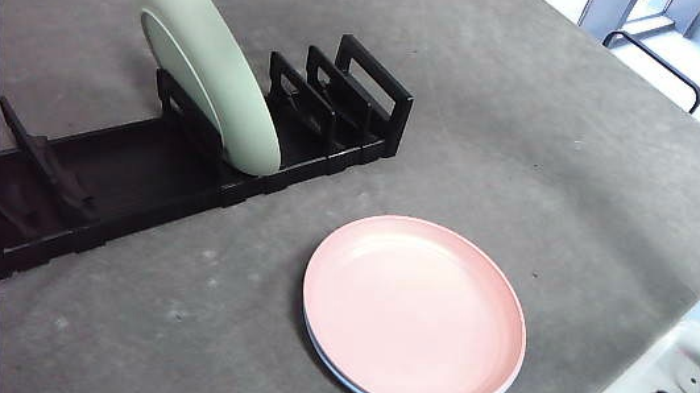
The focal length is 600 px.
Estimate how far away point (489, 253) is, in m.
0.636
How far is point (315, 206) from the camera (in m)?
0.602
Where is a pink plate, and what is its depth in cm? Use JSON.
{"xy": [410, 310], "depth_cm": 54.4}
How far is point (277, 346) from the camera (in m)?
0.489
